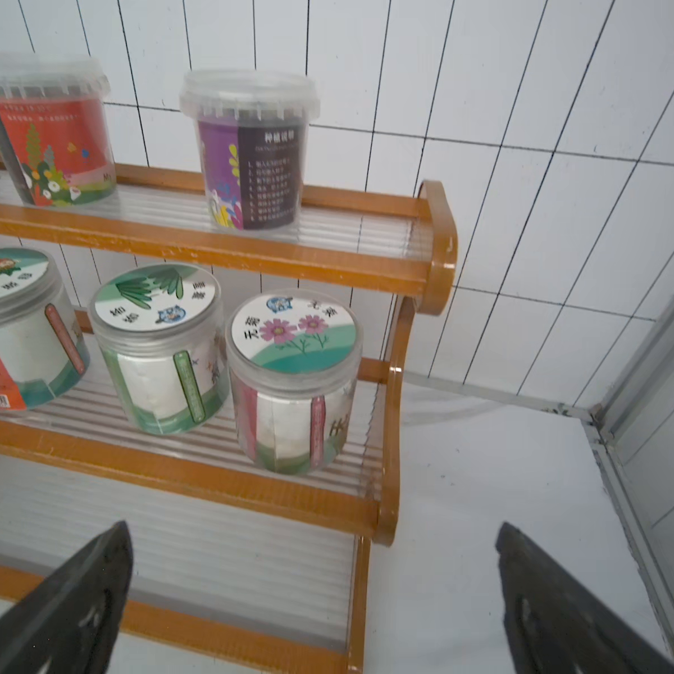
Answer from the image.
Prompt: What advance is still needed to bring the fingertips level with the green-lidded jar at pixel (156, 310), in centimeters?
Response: 15.6

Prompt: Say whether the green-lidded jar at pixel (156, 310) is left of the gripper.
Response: Yes

